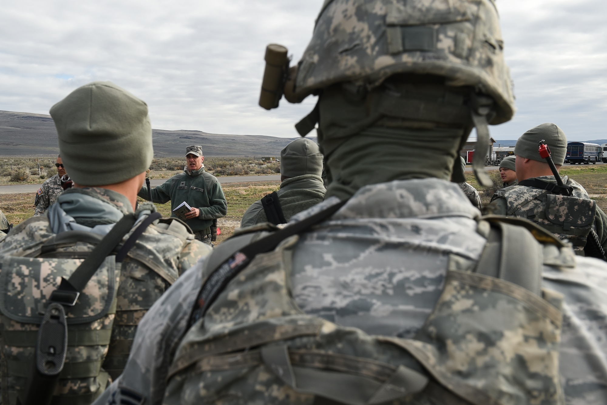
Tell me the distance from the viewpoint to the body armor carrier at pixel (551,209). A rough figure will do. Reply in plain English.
Seen from the camera, the body armor carrier at pixel (551,209) lies at a depth of 270 centimetres.

